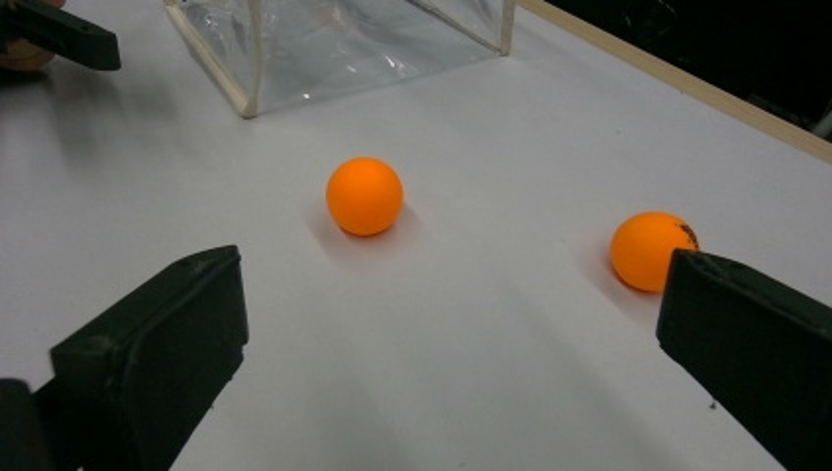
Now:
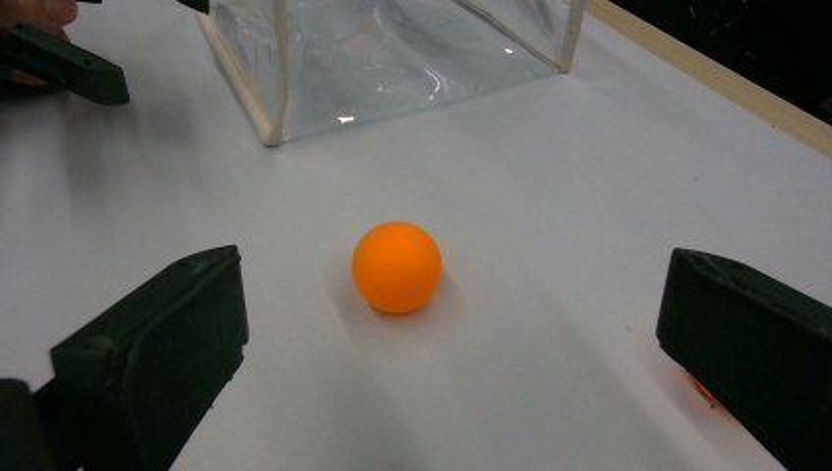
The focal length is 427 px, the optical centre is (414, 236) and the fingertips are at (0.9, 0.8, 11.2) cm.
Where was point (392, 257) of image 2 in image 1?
[362, 185]
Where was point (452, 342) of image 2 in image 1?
[415, 256]
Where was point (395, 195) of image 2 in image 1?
[361, 152]
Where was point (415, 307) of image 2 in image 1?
[381, 229]
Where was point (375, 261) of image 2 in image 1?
[346, 187]
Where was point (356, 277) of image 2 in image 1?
[329, 204]
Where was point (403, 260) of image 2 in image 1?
[371, 187]
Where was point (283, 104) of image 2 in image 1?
[257, 80]
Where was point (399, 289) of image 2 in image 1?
[367, 209]
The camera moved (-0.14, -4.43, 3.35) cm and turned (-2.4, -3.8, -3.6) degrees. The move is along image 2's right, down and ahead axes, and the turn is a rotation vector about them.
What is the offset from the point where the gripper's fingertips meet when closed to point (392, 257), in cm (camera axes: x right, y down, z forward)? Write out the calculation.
Same point in image 1: (362, 185)
Lens distortion: small
With the camera's turn undone = (362, 185) rotated by (2.4, 3.8, 3.6) degrees = (394, 165)
Parallax in y = 165 - 257 = -92 px
Pixels from centre = 165 - 236 = -71 px
Depth = (focal length * move down - pixels from centre * move ahead) / parallax = (427 * (-4.43) - (-71) * 3.35) / (-92) = (-1891.61 - (-237.85)) / (-92) = -1653.76 / (-92) = 18.0 cm
Right of the camera = (x - centre x) * depth / focal length = (392 - 414) * 18.0 / 427 = -0.9 cm
Down from the camera = (y - centre y) * depth / focal length = (257 - 236) * 18.0 / 427 = 0.9 cm
From the fingertips = (right, down, depth) - fingertips = (-0.9, 0.9, 18.0) - (0.9, 0.8, 11.2) = (-1.8, 0.1, 6.8) cm
Would the fingertips close on that exact spot? no
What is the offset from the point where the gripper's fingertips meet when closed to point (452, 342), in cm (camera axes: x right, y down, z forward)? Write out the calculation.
Same point in image 1: (415, 256)
Lens distortion: small
With the camera's turn undone = (415, 256) rotated by (2.4, 3.8, 3.6) degrees = (443, 239)
Parallax in y = 239 - 342 = -103 px
Pixels from centre = 239 - 236 = 3 px
Depth = (focal length * move down - pixels from centre * move ahead) / parallax = (427 * (-4.43) - 3 * 3.35) / (-103) = (-1891.61 - 10.05) / (-103) = -1901.66 / (-103) = 18.5 cm
Right of the camera = (x - centre x) * depth / focal length = (452 - 414) * 18.5 / 427 = 1.6 cm
Down from the camera = (y - centre y) * depth / focal length = (342 - 236) * 18.5 / 427 = 4.6 cm
From the fingertips = (right, down, depth) - fingertips = (1.6, 4.6, 18.5) - (0.9, 0.8, 11.2) = (0.7, 3.8, 7.3) cm
Would the fingertips close on that exact spot? no
